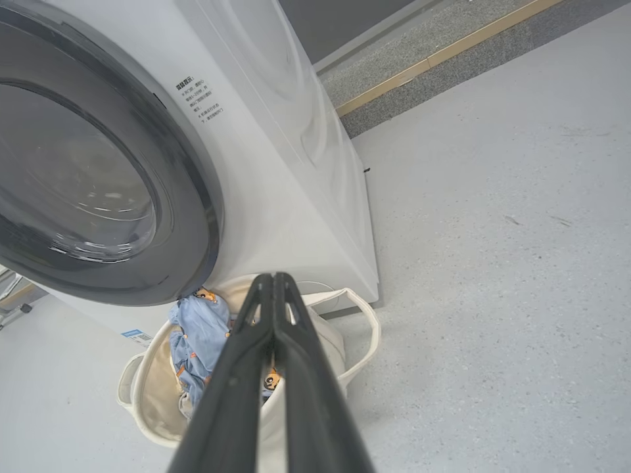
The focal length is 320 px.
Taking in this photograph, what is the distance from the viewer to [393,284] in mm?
641

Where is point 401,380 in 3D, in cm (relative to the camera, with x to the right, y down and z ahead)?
(13.1, 22.4, 51.8)

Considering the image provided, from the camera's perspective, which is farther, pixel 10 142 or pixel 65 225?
pixel 65 225

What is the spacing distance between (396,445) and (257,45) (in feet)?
1.926

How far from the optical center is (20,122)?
0.359m

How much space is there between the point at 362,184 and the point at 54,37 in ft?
2.144

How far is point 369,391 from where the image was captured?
0.527 metres

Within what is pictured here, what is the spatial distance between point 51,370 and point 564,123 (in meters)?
1.737

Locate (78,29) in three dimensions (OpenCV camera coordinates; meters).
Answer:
(-0.217, -0.191, 0.263)

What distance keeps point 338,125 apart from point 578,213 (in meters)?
0.478

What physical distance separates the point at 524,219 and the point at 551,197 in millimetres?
62

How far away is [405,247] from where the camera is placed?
0.689 m

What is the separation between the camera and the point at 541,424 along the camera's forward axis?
41.2 cm

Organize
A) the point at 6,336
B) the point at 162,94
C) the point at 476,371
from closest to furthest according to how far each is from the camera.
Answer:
the point at 162,94 < the point at 476,371 < the point at 6,336

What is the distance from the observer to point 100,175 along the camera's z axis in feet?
1.420

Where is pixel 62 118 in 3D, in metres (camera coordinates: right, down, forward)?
(-0.304, -0.143, 0.346)

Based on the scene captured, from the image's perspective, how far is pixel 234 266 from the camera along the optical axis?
1.732ft

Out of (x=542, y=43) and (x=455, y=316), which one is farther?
(x=542, y=43)

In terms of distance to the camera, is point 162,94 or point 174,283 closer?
point 162,94

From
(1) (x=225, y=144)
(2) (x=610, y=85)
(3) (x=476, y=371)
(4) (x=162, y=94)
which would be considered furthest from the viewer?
(2) (x=610, y=85)

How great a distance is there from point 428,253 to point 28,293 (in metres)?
2.137

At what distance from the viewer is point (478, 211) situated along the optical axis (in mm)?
664

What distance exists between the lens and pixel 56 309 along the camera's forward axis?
1.470 m
